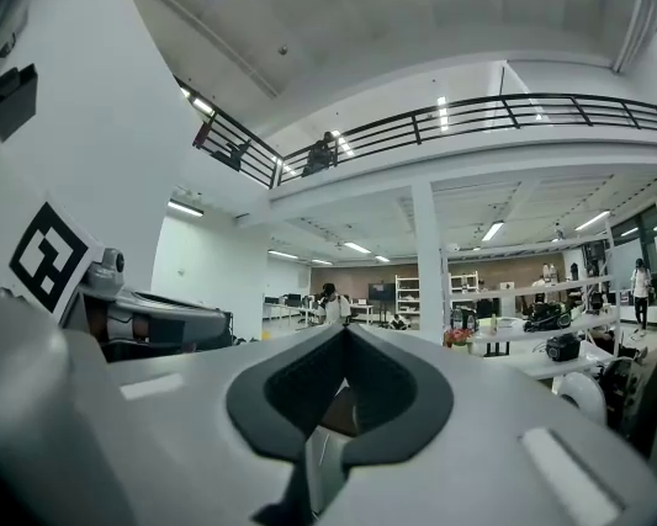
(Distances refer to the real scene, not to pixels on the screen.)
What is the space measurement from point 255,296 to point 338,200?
2.947 meters

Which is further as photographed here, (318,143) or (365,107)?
(365,107)

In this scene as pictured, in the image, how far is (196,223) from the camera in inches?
118.49

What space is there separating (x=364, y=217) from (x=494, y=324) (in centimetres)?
258.6

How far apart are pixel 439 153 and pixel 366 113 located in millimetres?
3773

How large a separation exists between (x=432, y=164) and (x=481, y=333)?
1757 mm

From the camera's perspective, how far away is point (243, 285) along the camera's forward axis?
3.813 m

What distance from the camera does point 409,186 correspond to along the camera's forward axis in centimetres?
170.9

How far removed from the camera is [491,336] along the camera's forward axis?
1247mm

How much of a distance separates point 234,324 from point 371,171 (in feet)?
12.130

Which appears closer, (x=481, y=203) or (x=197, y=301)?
(x=481, y=203)

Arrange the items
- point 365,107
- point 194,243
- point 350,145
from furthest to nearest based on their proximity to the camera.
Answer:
1. point 365,107
2. point 194,243
3. point 350,145

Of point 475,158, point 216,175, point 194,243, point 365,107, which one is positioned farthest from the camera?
point 365,107

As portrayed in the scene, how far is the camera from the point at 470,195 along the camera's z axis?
2.078 metres

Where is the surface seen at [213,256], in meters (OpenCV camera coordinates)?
(-2.166, -0.076, 3.295)

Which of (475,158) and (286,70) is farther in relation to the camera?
(286,70)

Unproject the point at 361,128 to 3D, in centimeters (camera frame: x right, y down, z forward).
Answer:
(45.4, -196.5, 227.9)

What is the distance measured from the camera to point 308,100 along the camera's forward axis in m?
2.822

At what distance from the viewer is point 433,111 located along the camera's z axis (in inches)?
68.67

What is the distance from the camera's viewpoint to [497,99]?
1.221 m

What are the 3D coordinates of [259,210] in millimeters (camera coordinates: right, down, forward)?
(-1140, -843, 2903)

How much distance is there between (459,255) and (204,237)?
3.895m

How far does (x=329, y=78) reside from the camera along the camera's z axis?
8.410 feet
